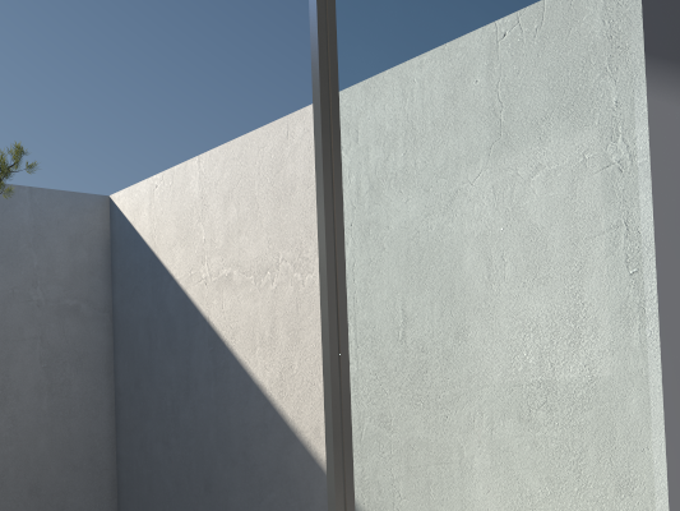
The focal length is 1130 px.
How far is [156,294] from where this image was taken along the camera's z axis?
7.67 m

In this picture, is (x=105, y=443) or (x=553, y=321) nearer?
(x=553, y=321)

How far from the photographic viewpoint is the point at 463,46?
223 centimetres

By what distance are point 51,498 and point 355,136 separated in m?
6.24

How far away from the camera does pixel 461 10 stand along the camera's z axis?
2244 millimetres

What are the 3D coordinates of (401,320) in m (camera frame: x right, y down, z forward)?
(0.11, 0.12, 2.02)

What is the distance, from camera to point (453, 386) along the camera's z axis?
2.08 metres

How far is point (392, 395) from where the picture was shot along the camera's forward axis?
6.51ft

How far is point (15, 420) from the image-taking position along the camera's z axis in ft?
24.8

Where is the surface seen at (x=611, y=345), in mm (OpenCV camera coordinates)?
(570, 190, 2378)

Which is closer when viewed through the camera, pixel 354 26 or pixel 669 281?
pixel 354 26

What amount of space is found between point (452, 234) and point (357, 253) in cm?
24

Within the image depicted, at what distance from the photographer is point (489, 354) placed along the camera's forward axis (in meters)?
2.15

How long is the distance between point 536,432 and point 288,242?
4364mm

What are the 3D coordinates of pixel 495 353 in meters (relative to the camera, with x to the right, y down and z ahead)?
(0.30, 0.19, 2.16)

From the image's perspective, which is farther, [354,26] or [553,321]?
[553,321]

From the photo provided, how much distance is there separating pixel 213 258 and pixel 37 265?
152 cm

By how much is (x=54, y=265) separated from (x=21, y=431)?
3.92 ft

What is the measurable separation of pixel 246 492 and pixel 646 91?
460 centimetres

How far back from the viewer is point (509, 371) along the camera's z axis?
7.14 ft

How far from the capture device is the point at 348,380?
1.91 m

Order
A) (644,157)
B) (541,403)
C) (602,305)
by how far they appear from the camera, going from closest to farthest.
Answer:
1. (541,403)
2. (602,305)
3. (644,157)

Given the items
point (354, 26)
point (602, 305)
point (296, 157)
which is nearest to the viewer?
point (354, 26)
